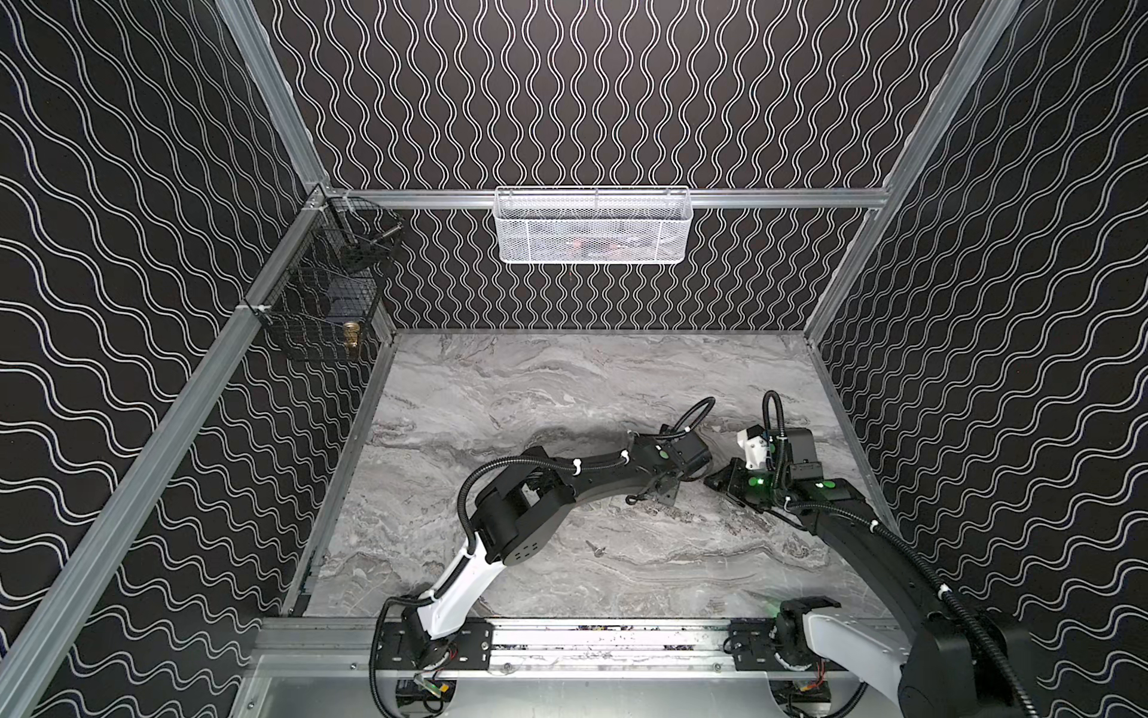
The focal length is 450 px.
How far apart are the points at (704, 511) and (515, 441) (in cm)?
43.3
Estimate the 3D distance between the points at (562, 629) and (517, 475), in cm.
39.6
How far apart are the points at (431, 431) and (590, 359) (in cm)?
42.7
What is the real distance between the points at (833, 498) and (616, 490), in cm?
28.9
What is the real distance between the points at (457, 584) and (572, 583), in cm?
29.5
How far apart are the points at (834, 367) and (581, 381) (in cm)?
67.0
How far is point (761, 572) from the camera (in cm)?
83.8
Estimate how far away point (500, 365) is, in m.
1.155
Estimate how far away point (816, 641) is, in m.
0.626
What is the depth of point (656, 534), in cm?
88.1
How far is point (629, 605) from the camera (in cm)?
80.4
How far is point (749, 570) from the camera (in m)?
0.840
